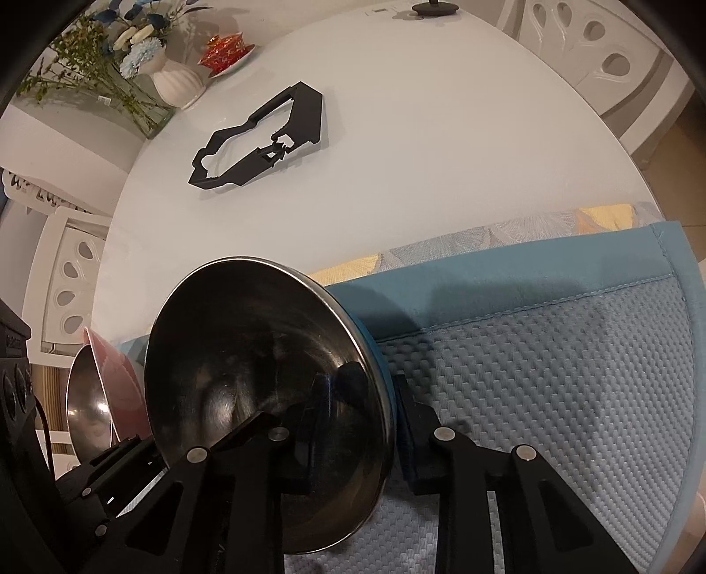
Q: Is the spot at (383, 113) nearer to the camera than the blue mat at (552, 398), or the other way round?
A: the blue mat at (552, 398)
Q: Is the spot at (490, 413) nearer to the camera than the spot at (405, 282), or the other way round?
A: the spot at (490, 413)
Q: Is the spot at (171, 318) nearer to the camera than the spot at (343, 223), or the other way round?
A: the spot at (171, 318)
